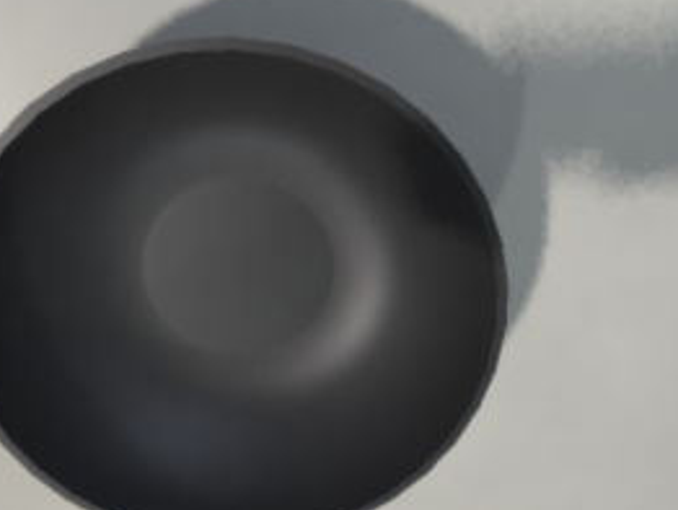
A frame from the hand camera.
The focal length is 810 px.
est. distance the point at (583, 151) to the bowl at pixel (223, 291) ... 12.3 cm
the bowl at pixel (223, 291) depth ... 26.2 cm
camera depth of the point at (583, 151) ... 25.8 cm
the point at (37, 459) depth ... 23.6 cm
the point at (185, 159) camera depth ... 24.5 cm
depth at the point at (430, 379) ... 25.4 cm
